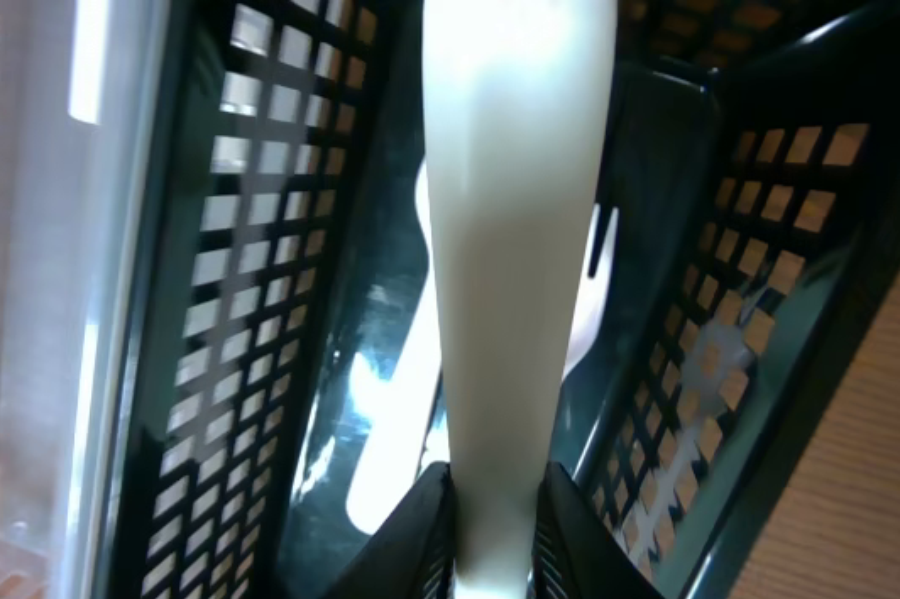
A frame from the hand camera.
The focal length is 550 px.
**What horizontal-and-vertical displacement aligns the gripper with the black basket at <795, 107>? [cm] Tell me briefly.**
Approximately 6.4 cm to the right and 6.1 cm up.

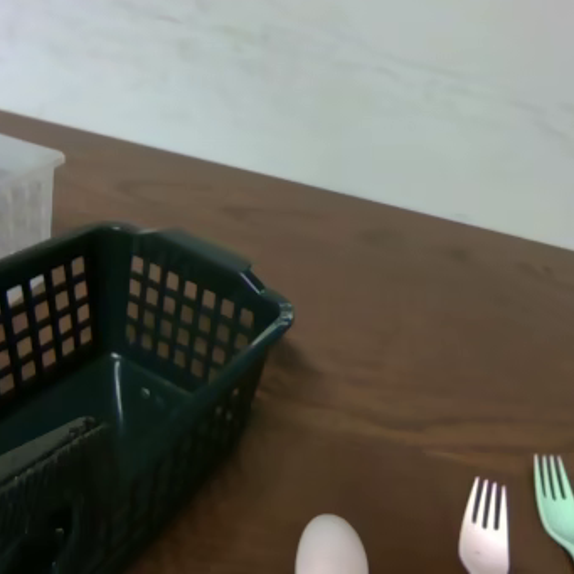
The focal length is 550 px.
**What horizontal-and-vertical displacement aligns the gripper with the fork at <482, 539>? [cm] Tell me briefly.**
Approximately 5.9 cm to the right and 17.2 cm down.

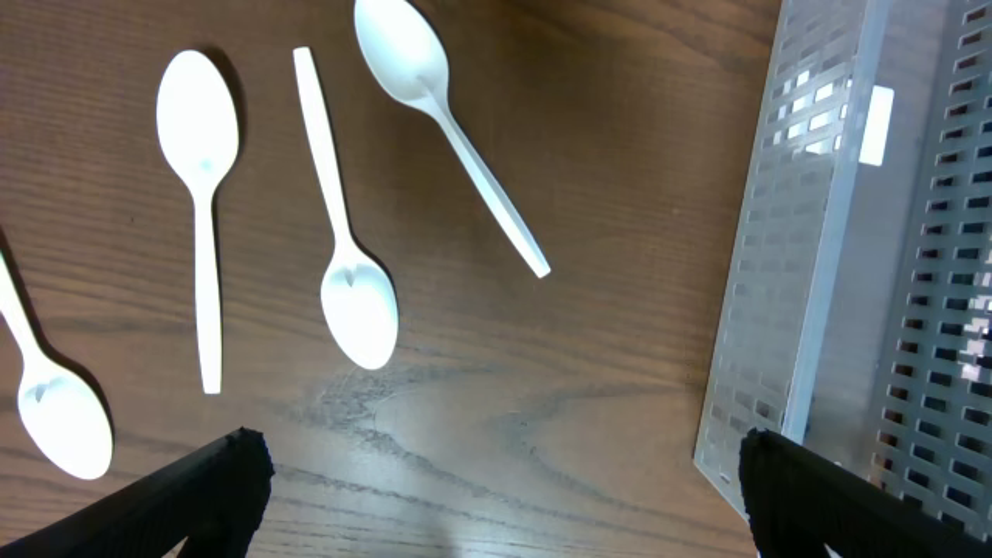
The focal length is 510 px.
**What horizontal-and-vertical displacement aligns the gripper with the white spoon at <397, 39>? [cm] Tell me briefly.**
Approximately 5.2 cm to the left and 7.0 cm up.

